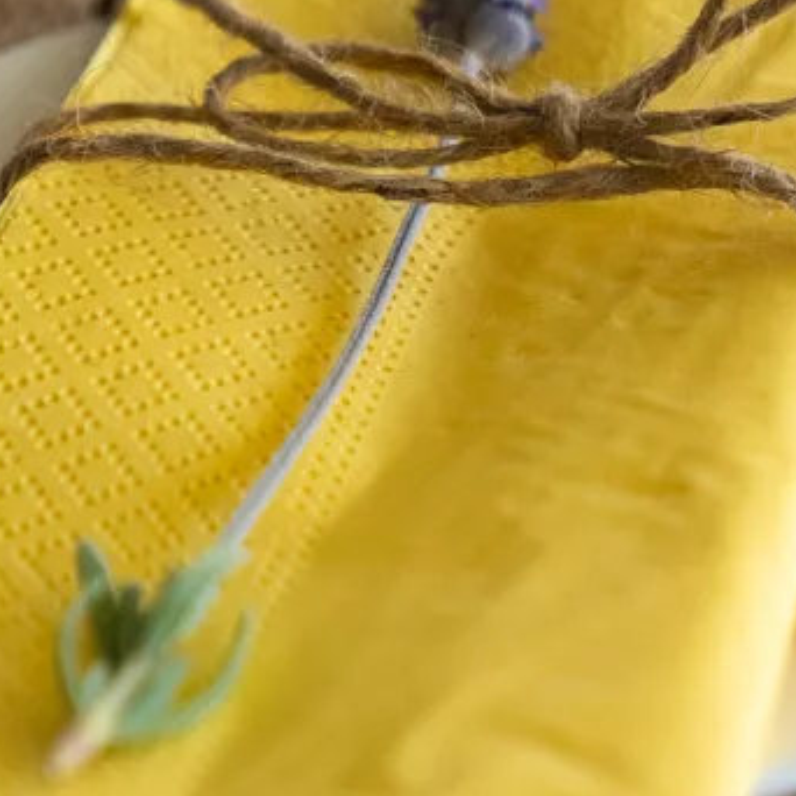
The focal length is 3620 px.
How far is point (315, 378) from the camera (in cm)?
42.6
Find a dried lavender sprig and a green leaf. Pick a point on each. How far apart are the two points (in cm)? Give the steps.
Dried lavender sprig: at (187, 594), depth: about 38.7 cm
Green leaf: at (217, 685), depth: about 38.3 cm
Gap across the image: about 1.0 cm
Depth gap = 38.7 - 38.3 = 0.4 cm
Total distance = sqrt(gap across the image^2 + depth gap^2) = sqrt(1.0^2 + 0.4^2) = 1.1 cm
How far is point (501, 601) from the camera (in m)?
0.39
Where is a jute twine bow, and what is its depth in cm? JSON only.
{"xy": [552, 115], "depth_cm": 43.3}
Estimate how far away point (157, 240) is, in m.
0.44
